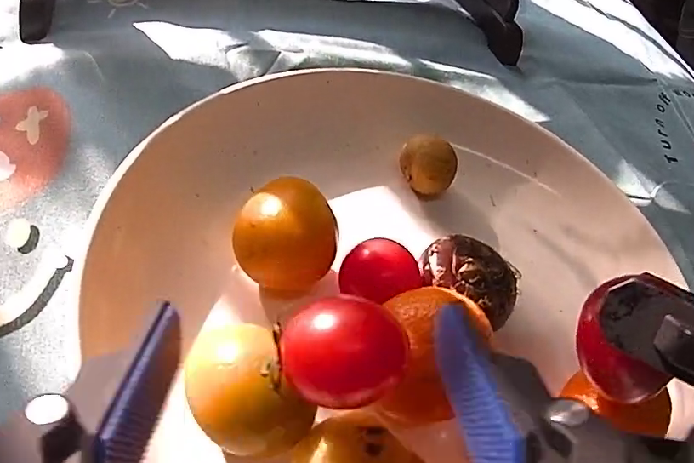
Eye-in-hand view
<question>Quick one: is the red tomato at x=345, y=351 under 5 centimeters wide?</question>
<answer>yes</answer>
<question>The plate at x=562, y=180 or the red tomato at x=345, y=351: which one is farther away from the camera?</question>
<answer>the plate</answer>
<question>What's the straight distance from the plate at x=562, y=180 over to the red tomato at x=345, y=351?</question>
<answer>18.2 centimeters</answer>
